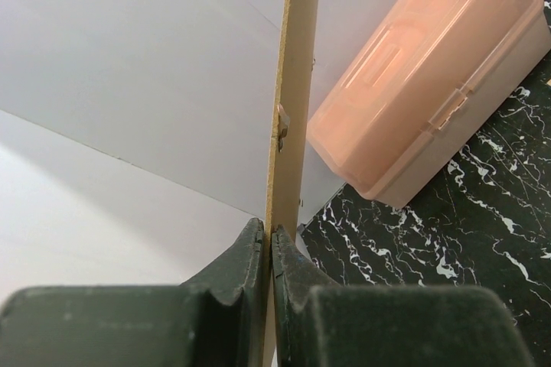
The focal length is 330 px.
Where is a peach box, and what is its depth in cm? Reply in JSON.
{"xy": [451, 53], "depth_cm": 52.4}
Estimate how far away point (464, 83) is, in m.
0.55
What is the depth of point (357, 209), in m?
0.81
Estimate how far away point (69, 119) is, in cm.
66.7
